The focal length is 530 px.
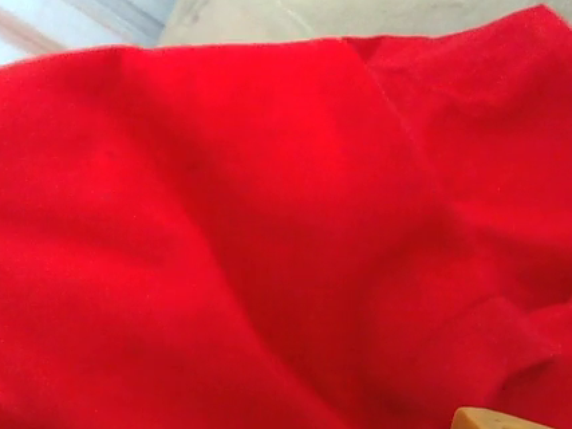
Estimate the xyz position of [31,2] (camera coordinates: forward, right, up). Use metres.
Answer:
(0.680, -0.328, 0.273)

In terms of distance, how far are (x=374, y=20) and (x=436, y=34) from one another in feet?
0.215

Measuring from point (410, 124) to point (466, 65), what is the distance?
0.041 m

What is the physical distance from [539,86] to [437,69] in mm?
61

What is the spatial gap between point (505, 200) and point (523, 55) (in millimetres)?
73

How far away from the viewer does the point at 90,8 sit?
724 millimetres

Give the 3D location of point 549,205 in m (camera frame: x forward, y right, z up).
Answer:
(0.234, 0.115, 0.004)

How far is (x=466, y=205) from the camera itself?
258 mm

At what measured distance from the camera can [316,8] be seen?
18.07 inches

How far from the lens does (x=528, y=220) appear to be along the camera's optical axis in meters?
0.233

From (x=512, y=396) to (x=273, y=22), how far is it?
419mm

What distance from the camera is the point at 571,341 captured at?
0.580 feet

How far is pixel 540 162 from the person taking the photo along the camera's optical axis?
246 millimetres

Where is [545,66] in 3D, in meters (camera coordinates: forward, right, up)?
(0.254, 0.122, 0.069)

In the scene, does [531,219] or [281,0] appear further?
[281,0]

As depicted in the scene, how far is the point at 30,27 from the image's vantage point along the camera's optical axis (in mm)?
682

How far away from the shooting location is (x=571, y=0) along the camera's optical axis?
0.280 m

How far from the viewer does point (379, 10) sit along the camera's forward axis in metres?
0.394

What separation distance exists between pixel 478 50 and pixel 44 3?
609 mm
